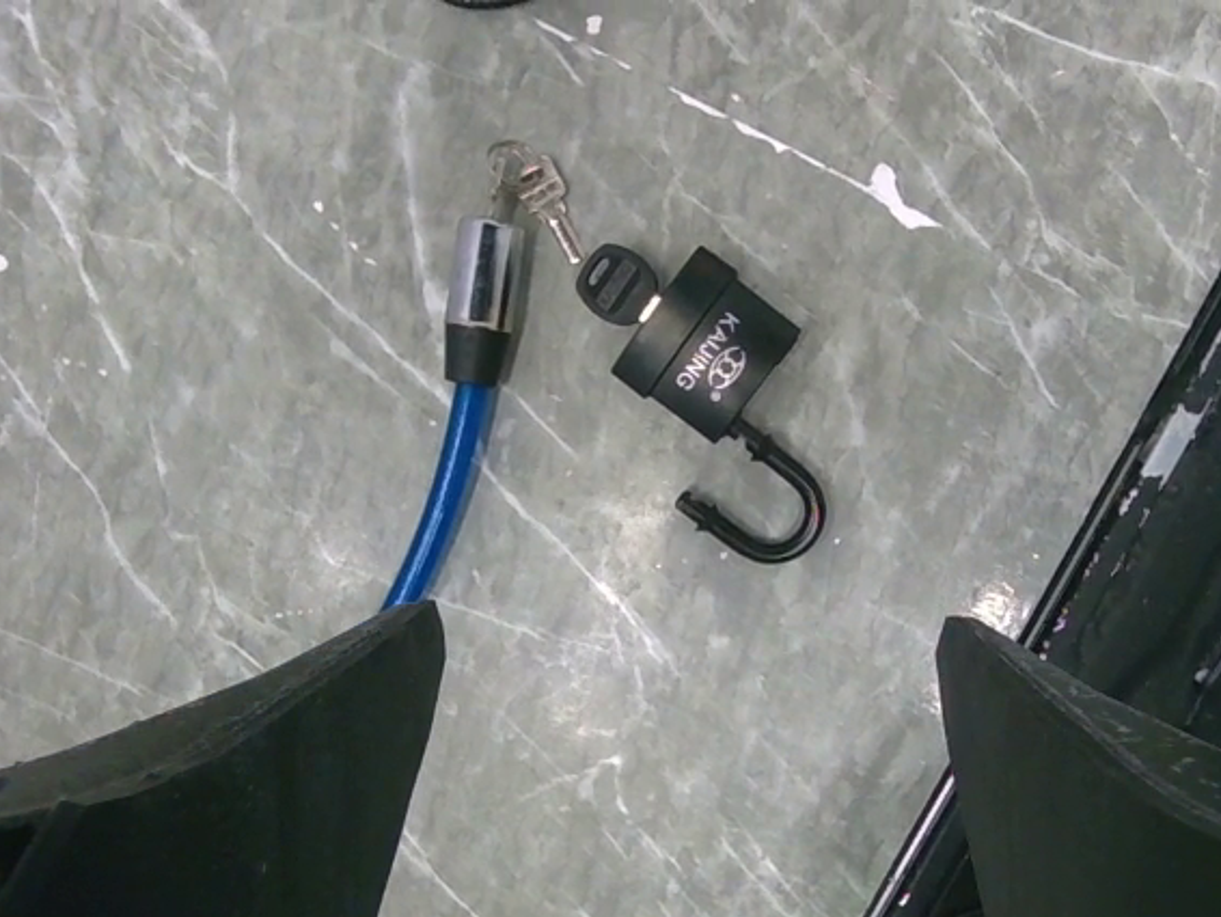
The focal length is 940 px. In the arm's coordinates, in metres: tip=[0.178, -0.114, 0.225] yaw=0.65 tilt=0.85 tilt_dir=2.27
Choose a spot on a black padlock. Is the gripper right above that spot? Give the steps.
Black padlock: pixel (712, 339)
Spot straight below the gripper: (742, 549)
Error right in the picture ≈ -0.010 m
Error up in the picture ≈ 0.077 m
Picture right, in the arm's axes = (cos(yaw), sin(yaw)) = (cos(0.65), sin(0.65)) = (0.796, 0.605)
Picture up, in the arm's axes = (-sin(yaw), cos(yaw)) = (-0.605, 0.796)
Move = error right × picture right + error up × picture up = -0.010 × (0.796, 0.605) + 0.077 × (-0.605, 0.796) = (-0.055, 0.055) m
Goal = tip + move = (0.178, -0.114) + (-0.055, 0.055) = (0.123, -0.059) m
Length of the move = √((-0.055)² + 0.055²) = 0.078 m
Lined up (within 0.02 m)? 0.078 ≥ 0.02, so no
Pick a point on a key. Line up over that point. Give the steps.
Key: pixel (542, 182)
Spot straight below the gripper: (742, 549)
Error right in the picture ≈ -0.078 m
Error up in the picture ≈ 0.141 m
Picture right, in the arm's axes = (cos(yaw), sin(yaw)) = (cos(0.65), sin(0.65)) = (0.796, 0.605)
Picture up, in the arm's axes = (-sin(yaw), cos(yaw)) = (-0.605, 0.796)
Move = error right × picture right + error up × picture up = -0.078 × (0.796, 0.605) + 0.141 × (-0.605, 0.796) = (-0.147, 0.065) m
Goal = tip + move = (0.178, -0.114) + (-0.147, 0.065) = (0.031, -0.049) m
Length of the move = √((-0.147)² + 0.065²) = 0.161 m
Lined up to begin with (within 0.02 m)? 0.161 ≥ 0.02, so no
